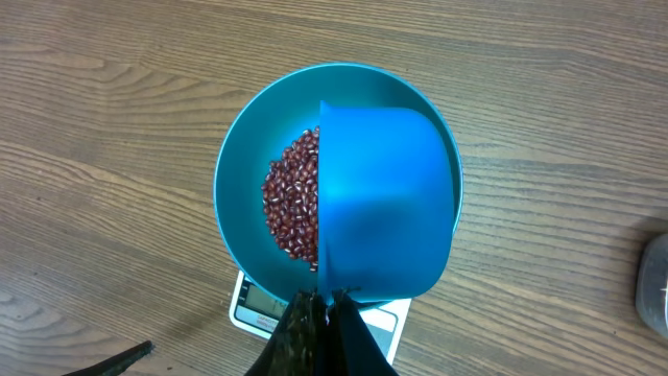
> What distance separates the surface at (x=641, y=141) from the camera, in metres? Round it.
about 0.29m
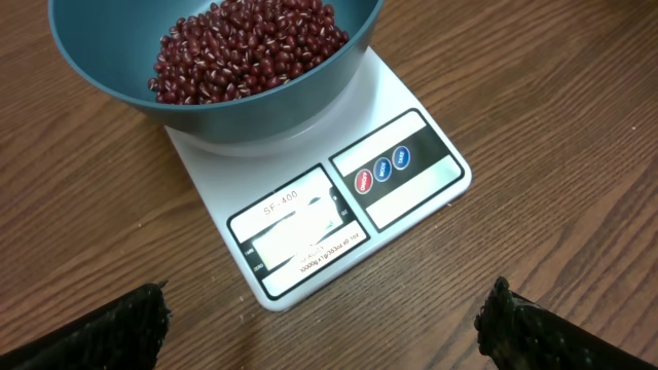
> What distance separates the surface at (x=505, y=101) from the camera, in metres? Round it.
about 0.24m
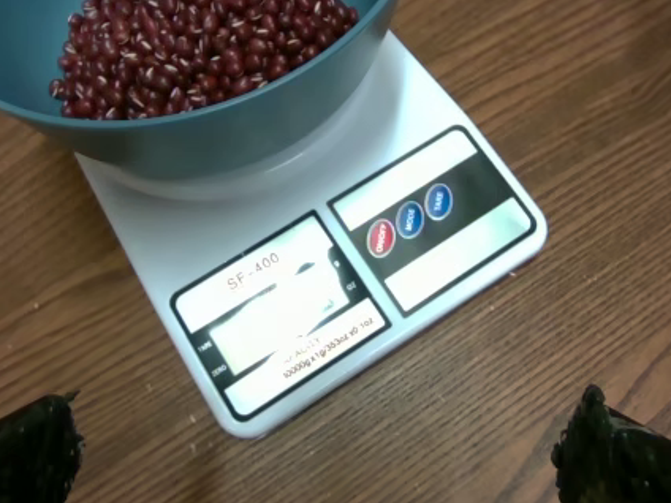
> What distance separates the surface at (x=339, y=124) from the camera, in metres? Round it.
about 0.22m
